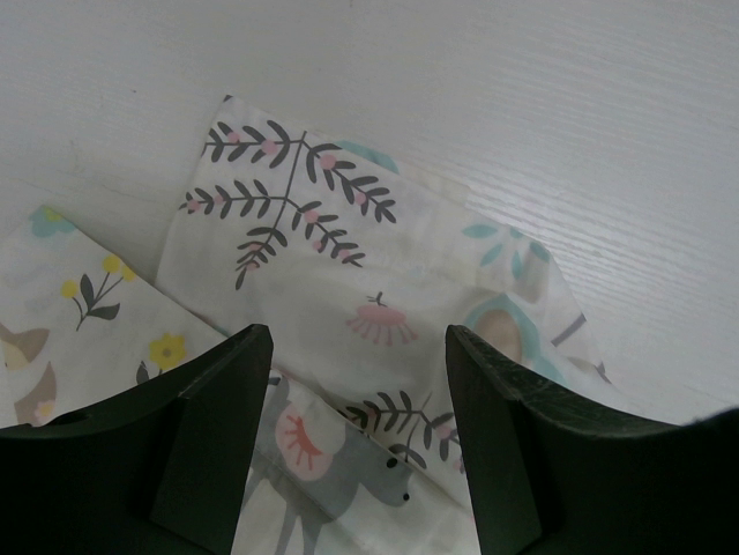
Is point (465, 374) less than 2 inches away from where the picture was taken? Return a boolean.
False
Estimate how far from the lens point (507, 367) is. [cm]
10.2 centimeters
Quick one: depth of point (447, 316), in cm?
18.4 centimeters
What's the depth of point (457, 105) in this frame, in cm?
17.9 centimeters
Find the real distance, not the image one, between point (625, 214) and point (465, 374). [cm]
11.6 centimeters
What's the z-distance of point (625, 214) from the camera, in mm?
183 millimeters
